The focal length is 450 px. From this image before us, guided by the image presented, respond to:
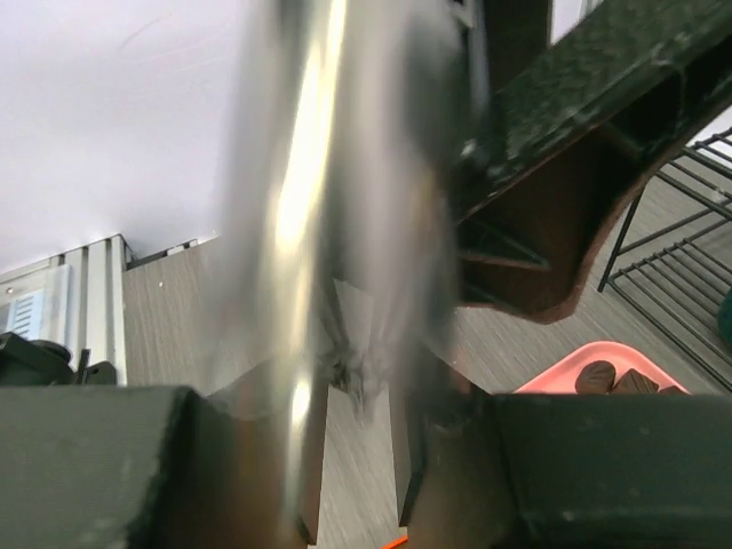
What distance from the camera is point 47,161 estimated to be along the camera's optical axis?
1.632ft

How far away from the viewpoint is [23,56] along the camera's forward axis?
42.9cm

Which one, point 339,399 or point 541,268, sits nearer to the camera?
point 541,268

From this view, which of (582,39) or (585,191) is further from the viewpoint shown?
(585,191)

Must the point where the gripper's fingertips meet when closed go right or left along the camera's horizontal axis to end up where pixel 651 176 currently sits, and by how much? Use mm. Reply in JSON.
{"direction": "right", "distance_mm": 52}

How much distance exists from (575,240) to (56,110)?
21.60 inches

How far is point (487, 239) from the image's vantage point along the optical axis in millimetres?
111

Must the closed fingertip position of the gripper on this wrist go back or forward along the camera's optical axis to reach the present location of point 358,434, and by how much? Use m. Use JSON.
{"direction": "forward", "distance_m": 0.217}

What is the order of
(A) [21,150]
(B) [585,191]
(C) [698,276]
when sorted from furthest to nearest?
1. (A) [21,150]
2. (C) [698,276]
3. (B) [585,191]

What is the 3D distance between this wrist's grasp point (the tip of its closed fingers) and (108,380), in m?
0.380

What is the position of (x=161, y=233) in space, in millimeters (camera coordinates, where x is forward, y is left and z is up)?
(610, 282, 55)

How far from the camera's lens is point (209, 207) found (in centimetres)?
61.3

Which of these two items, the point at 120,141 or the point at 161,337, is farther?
the point at 120,141

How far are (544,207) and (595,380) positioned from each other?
1.002 feet

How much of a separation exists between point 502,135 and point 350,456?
0.326 meters

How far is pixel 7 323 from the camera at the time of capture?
500 mm

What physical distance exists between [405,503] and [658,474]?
2.21 inches

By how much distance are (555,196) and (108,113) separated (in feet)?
1.755

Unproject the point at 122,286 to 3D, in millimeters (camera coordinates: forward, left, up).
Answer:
(522, 287, -15)

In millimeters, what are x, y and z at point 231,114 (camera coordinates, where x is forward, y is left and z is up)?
(542, 166, 193)

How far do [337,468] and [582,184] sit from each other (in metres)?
0.316

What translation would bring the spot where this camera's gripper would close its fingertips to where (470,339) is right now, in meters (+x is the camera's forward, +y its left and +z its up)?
(0.263, -0.097, -0.042)

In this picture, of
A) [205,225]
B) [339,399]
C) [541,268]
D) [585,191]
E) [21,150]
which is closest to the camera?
[585,191]

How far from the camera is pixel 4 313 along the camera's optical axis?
1.676 ft

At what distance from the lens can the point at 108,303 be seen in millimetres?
505

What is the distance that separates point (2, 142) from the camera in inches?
18.46

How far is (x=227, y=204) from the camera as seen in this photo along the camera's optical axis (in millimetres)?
621
